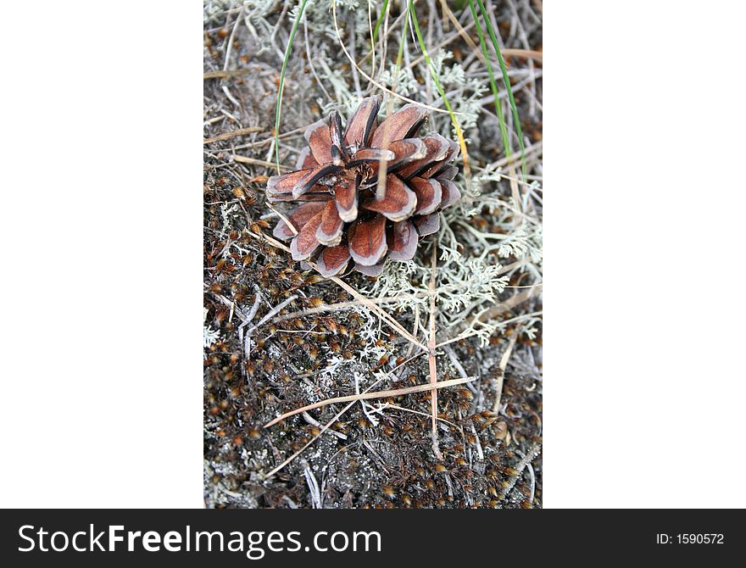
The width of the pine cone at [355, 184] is 1.7 in.
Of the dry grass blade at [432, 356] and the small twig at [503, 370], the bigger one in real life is the dry grass blade.
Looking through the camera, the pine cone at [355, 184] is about 6.0 in away.
